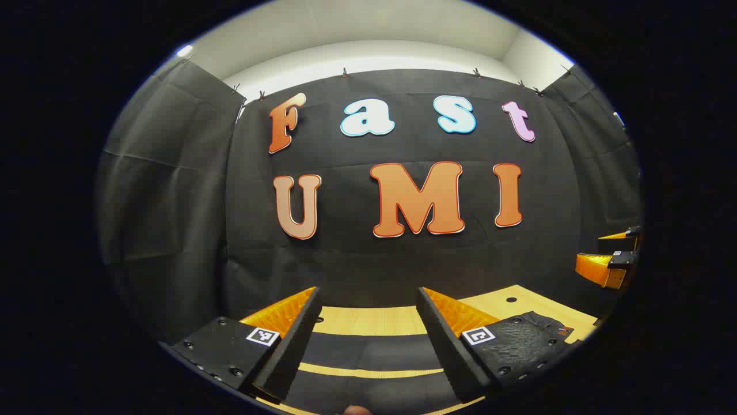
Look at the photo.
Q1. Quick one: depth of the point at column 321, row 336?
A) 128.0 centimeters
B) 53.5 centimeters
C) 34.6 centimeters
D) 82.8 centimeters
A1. B)

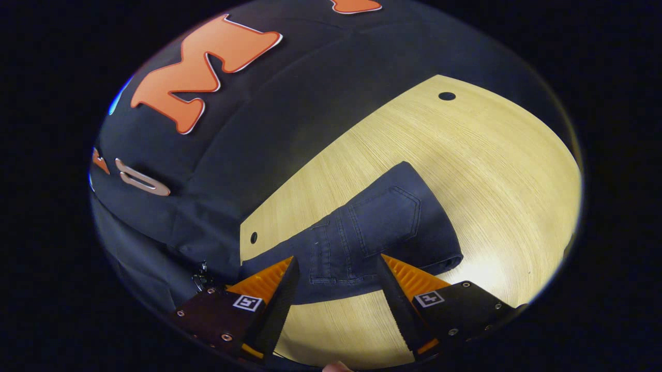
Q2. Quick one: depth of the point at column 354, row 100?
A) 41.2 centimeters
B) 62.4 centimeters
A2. A)

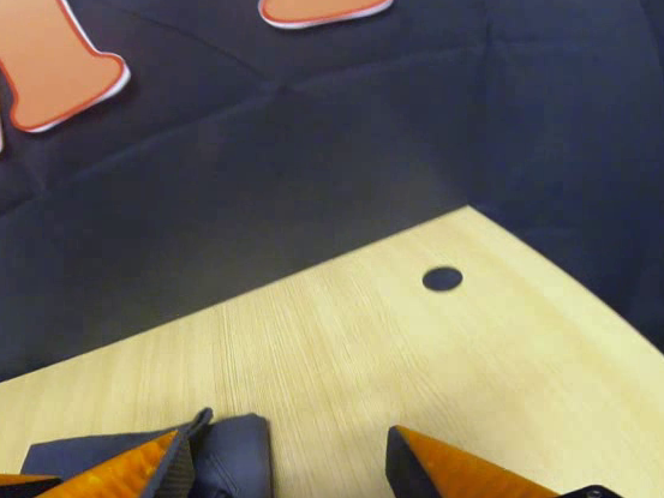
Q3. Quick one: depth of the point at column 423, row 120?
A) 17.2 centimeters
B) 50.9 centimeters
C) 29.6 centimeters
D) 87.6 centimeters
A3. B)

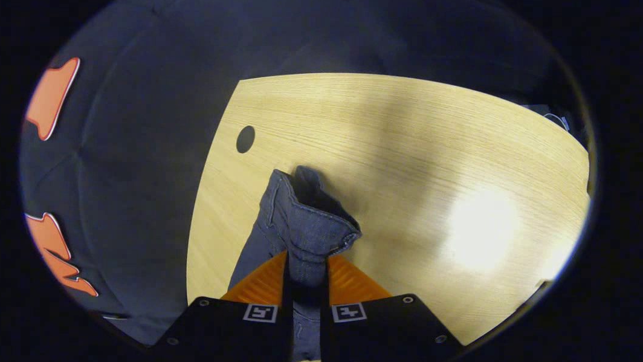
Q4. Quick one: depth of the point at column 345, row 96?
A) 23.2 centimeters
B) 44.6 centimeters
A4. A)

